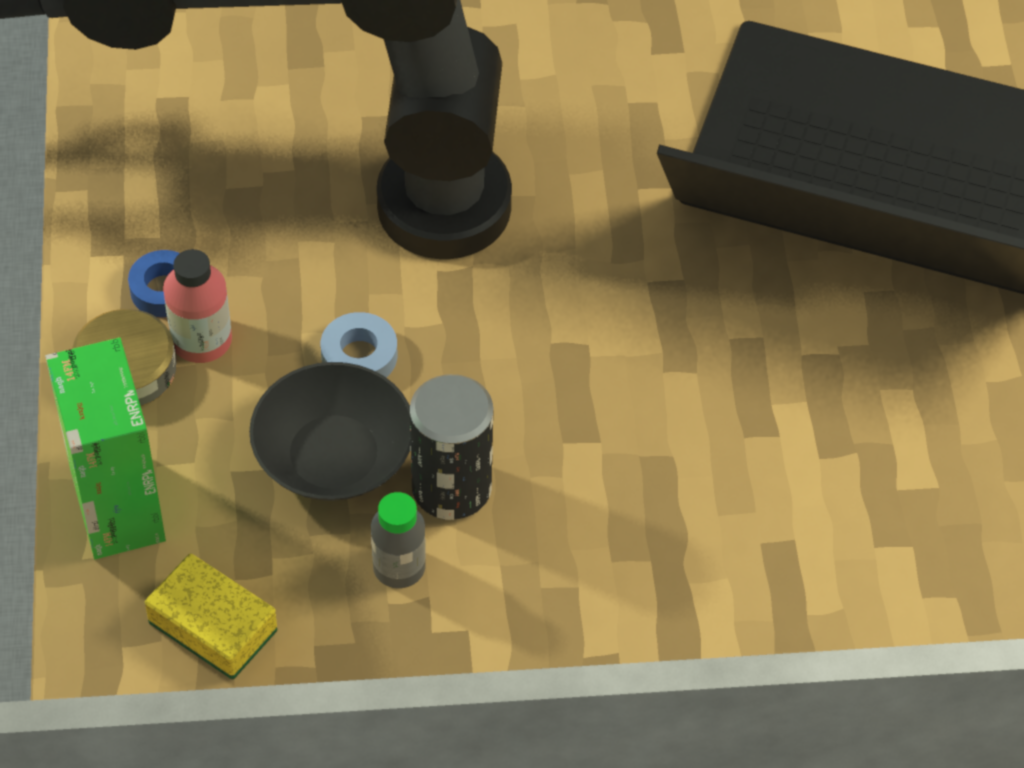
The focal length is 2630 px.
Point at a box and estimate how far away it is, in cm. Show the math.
Location: (107, 447)
Edges: (68, 457), (148, 438)
Size in pixels = √((148 - 68)² + (457 - 438)²) = 82 px
Actual size ≈ 6.2 cm
Depth = focal length · actual size / size in pixels = 2630 · 6.2 / 82 = 198.9 cm
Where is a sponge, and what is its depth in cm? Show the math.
Location: (211, 616)
Edges: (162, 582), (260, 649)
Size in pixels = √((260 - 162)² + (649 - 582)²) = 119 px
Actual size ≈ 9.4 cm
Depth = focal length · actual size / size in pixels = 2630 · 9.4 / 119 = 207.7 cm
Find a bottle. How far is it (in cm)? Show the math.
Location: (398, 541)
Edges: (372, 540), (424, 539)
Size in pixels = √((424 - 372)² + (540 - 539)²) = 52 px
Actual size ≈ 4.1 cm
Depth = focal length · actual size / size in pixels = 2630 · 4.1 / 52 = 207.4 cm
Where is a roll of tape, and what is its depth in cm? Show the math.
Location: (365, 332)
Edges: (323, 333), (396, 349)
Size in pixels = √((396 - 323)² + (349 - 333)²) = 75 px
Actual size ≈ 6.5 cm
Depth = focal length · actual size / size in pixels = 2630 · 6.5 / 75 = 227.9 cm
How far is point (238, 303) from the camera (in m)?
2.284
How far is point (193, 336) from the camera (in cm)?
221.5
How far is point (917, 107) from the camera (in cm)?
241.1
